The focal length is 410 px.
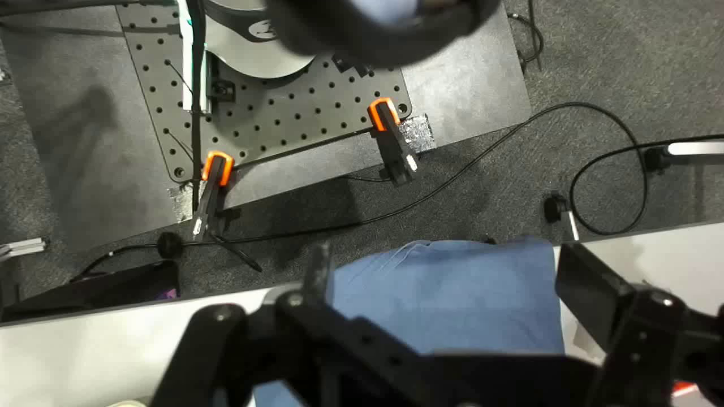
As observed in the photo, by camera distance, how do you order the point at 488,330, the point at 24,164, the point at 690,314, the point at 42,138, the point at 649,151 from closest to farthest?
the point at 690,314, the point at 42,138, the point at 488,330, the point at 24,164, the point at 649,151

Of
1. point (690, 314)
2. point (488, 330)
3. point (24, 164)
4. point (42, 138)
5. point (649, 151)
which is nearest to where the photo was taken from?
point (690, 314)

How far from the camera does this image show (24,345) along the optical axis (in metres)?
0.546

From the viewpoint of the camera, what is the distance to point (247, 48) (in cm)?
46.8

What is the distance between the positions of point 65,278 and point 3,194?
304 millimetres

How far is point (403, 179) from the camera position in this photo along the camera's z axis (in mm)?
555

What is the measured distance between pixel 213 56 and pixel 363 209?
0.879 m

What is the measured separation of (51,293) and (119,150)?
1.763 ft

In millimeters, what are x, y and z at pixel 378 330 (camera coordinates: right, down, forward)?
(3, 29, 95)

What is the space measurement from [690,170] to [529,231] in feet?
2.005

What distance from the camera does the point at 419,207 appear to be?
134.9 centimetres

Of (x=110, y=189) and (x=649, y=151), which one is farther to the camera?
(x=649, y=151)

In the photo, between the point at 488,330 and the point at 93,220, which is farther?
the point at 488,330

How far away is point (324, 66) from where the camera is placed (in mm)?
523

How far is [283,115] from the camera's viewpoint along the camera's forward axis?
51.7cm

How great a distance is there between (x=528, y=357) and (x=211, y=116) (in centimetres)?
48.9

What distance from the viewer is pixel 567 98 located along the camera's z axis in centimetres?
137.6

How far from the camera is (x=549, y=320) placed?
60.9cm

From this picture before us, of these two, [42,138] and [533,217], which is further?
[533,217]

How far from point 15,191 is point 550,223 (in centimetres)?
166.0

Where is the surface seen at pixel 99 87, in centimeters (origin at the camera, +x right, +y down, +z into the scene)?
(-31.8, -14.1, 50.0)

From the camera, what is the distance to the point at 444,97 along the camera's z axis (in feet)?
1.807

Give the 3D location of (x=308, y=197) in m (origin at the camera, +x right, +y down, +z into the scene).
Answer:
(-0.175, -0.023, 1.317)
